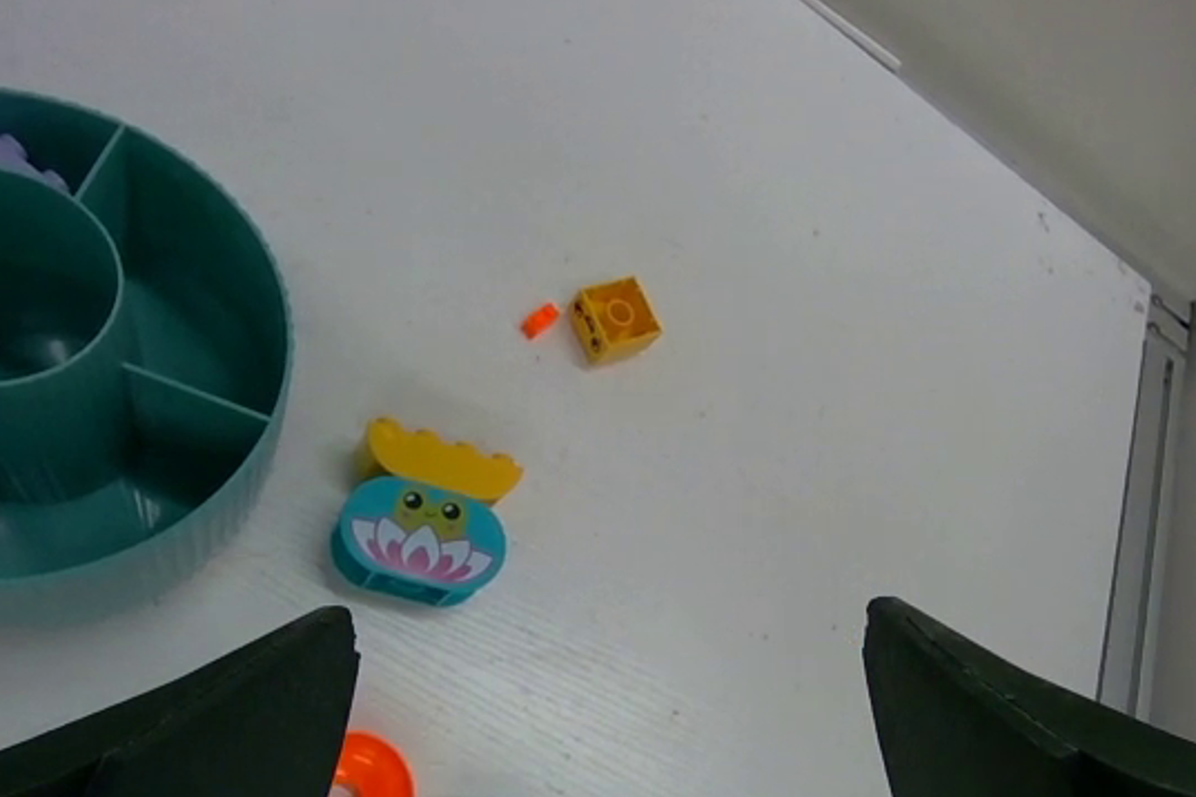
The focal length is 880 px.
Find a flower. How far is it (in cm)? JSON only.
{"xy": [404, 553], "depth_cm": 32.7}
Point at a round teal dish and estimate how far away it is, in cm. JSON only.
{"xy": [108, 330], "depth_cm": 22.2}
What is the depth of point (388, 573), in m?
0.32
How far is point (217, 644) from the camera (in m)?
0.32
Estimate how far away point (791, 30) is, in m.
0.56
